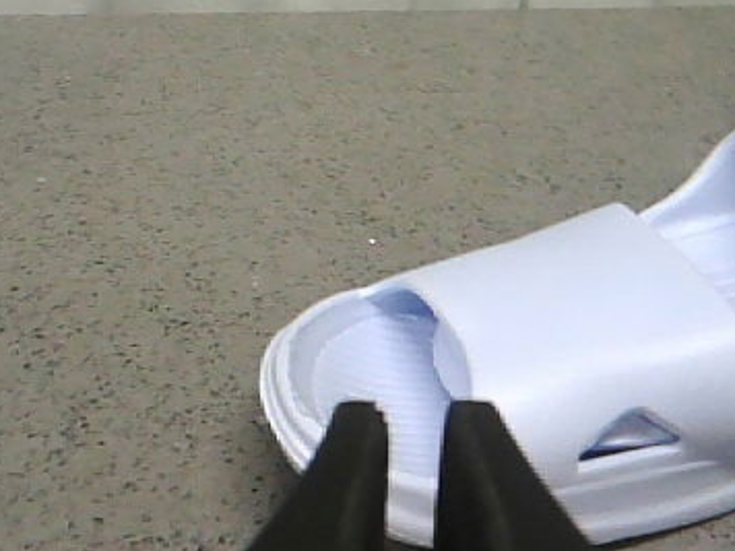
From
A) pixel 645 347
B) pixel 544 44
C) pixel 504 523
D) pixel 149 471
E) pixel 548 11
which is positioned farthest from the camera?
pixel 548 11

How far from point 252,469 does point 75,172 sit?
0.184 metres

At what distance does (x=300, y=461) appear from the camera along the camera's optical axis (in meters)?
0.249

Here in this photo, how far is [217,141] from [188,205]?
0.057m

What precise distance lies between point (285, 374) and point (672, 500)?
0.107 meters

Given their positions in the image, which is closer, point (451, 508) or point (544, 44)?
point (451, 508)

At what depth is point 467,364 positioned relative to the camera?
264 millimetres

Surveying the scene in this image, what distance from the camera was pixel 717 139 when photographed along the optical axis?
49.0cm

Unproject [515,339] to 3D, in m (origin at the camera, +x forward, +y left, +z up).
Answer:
(0.269, -0.039, -0.017)

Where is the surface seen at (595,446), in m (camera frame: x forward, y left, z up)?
(0.262, -0.058, -0.043)

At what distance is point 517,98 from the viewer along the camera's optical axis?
0.512 metres

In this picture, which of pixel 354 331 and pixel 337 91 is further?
pixel 337 91

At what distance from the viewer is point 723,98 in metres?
0.530

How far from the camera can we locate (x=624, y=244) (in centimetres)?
29.6

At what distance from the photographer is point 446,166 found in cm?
44.8

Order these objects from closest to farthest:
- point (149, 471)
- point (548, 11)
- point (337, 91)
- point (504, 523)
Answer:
point (504, 523) < point (149, 471) < point (337, 91) < point (548, 11)

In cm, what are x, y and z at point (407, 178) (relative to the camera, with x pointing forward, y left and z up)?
(43.7, -1.7, 4.2)

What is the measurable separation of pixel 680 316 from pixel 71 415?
17.6cm

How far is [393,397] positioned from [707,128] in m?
0.289

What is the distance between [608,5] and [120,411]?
0.444 metres

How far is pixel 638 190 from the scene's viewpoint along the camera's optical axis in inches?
17.42

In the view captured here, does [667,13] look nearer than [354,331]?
No

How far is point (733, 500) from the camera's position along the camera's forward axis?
281 mm
